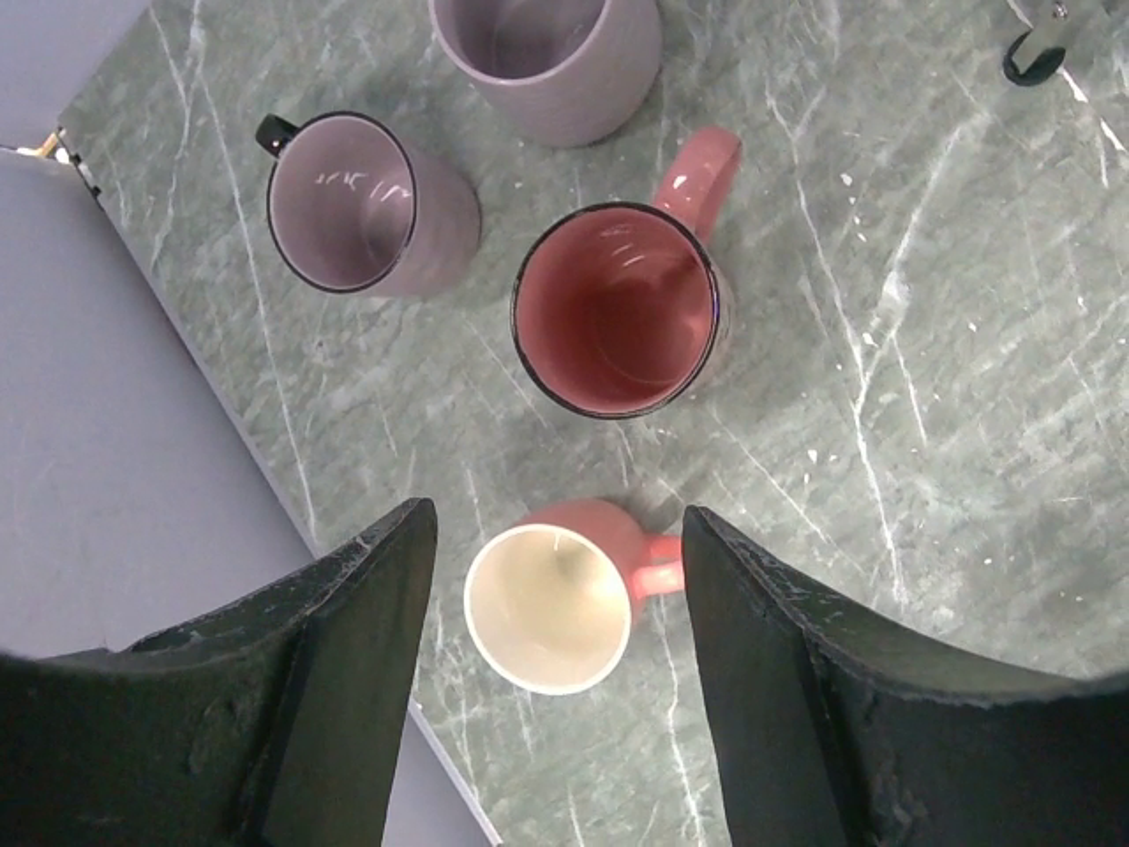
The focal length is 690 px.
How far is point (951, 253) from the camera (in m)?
0.342
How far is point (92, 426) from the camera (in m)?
0.433
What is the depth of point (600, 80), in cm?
32.6
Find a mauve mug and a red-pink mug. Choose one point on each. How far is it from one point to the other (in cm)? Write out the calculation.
Mauve mug: at (374, 216), depth ≈ 42.9 cm
Red-pink mug: at (558, 586), depth ≈ 42.4 cm
Offset in the image plane ≈ 25.6 cm
Depth offset = 42.9 - 42.4 = 0.5 cm
Straight-line distance = √(offset in the image plane² + depth offset²) = √(25.6² + 0.5²) = 25.6 cm
